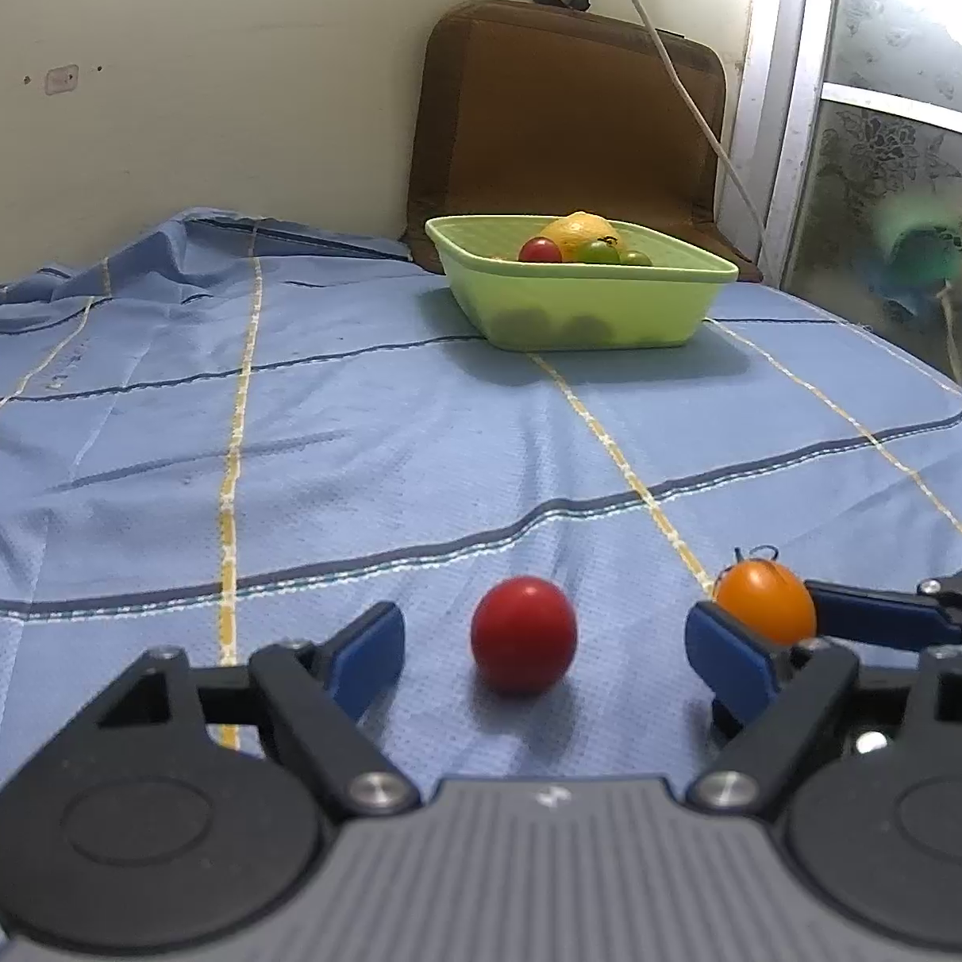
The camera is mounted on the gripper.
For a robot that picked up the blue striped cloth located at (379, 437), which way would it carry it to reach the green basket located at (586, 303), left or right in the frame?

Right.

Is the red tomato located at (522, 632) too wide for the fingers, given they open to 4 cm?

No.

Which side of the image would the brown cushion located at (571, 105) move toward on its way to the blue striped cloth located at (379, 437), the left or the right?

Left.

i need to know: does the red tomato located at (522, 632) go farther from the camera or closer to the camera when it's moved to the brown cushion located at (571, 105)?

Farther.

